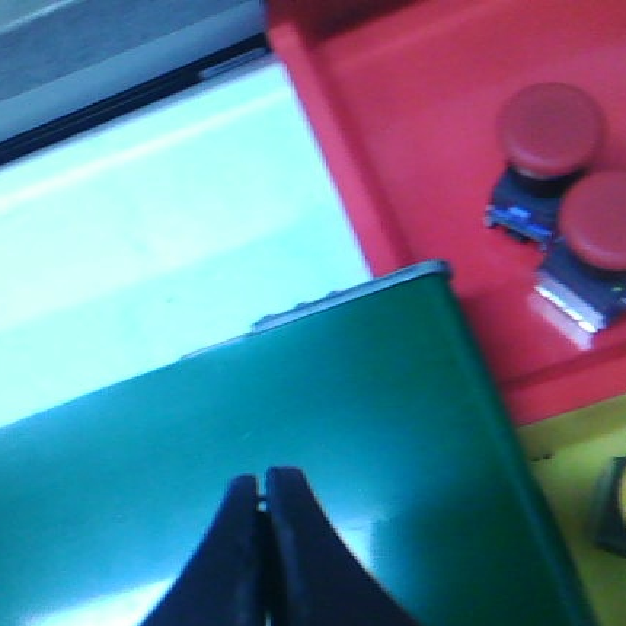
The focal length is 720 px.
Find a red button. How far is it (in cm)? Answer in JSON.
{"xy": [617, 222], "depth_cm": 25.1}
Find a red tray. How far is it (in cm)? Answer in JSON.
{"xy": [403, 83], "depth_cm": 37.3}
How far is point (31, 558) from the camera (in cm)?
27.2
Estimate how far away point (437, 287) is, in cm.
27.0
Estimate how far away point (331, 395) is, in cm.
26.5
